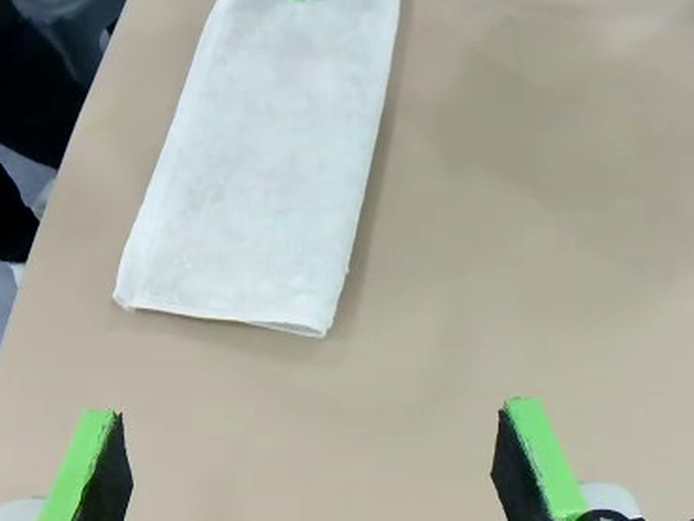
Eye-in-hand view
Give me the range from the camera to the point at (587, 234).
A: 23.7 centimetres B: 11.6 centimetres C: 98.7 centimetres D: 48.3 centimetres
D

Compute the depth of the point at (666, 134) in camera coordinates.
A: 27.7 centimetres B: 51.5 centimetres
B

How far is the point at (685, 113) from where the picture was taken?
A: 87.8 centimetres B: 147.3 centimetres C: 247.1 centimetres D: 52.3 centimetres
D

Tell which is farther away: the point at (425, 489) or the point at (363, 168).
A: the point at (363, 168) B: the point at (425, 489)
A

